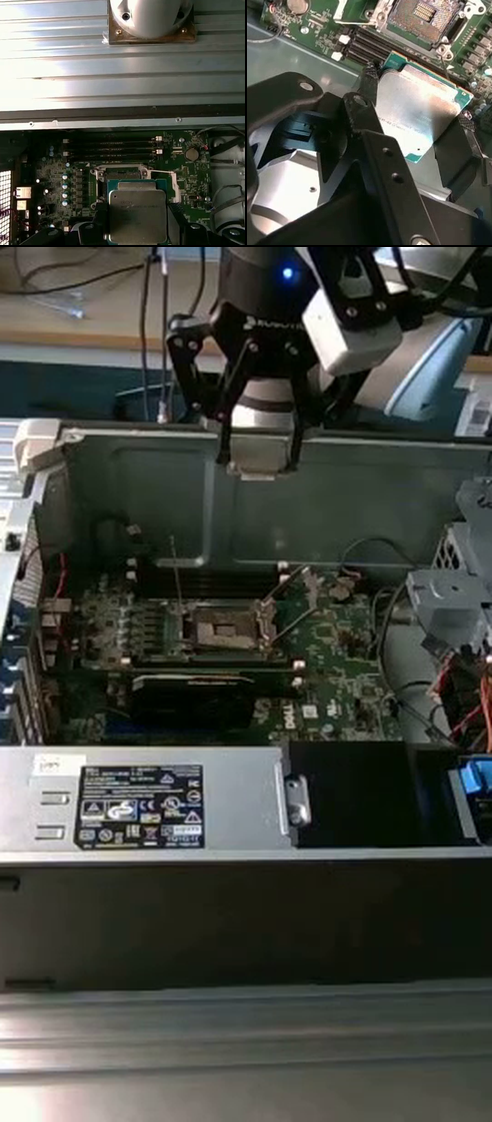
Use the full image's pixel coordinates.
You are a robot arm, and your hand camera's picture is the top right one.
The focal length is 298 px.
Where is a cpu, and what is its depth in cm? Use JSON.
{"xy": [420, 113], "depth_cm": 15.4}
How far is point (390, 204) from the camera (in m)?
0.071
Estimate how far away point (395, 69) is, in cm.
15.1
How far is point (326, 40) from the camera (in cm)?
31.3
